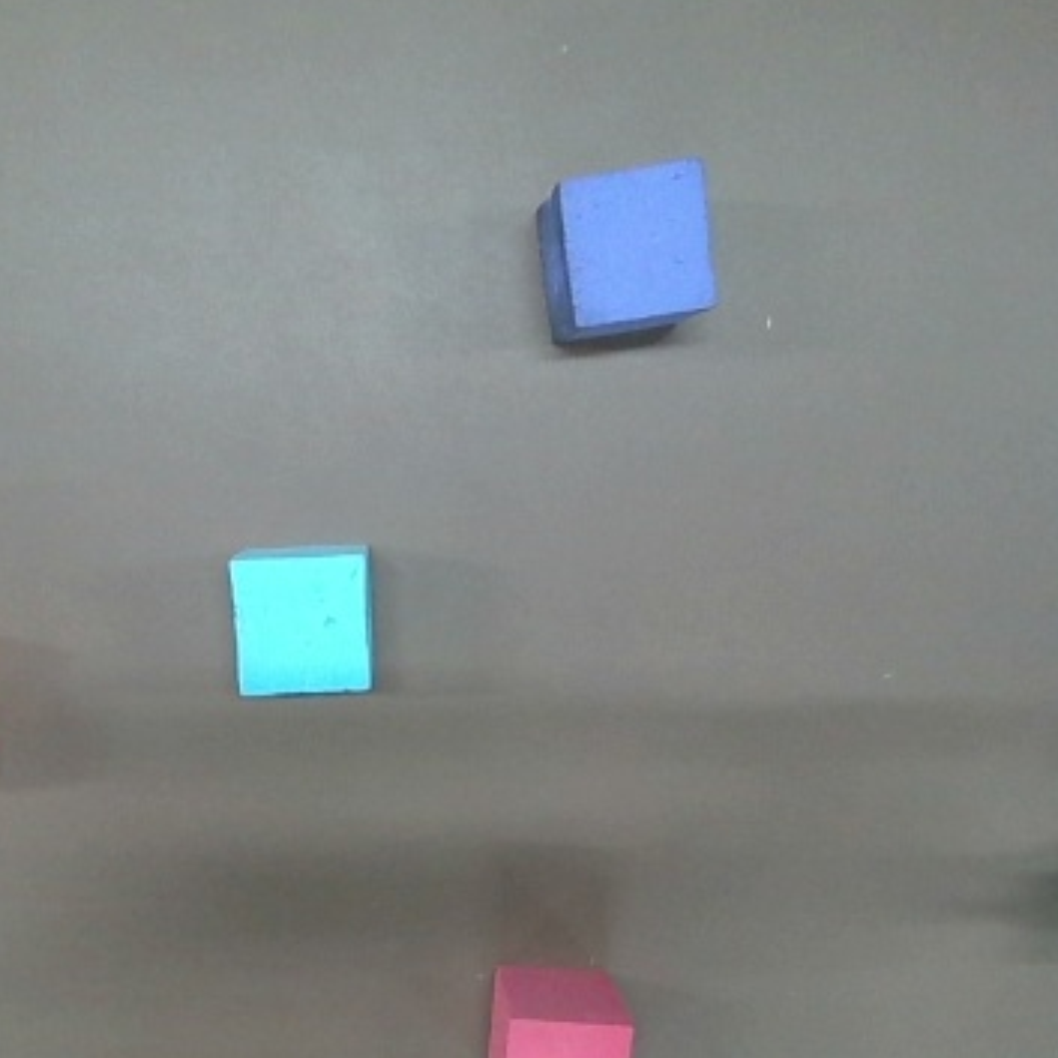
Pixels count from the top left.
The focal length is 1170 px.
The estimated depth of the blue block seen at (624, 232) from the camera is 46.8 cm.
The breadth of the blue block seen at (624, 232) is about 6.8 cm.
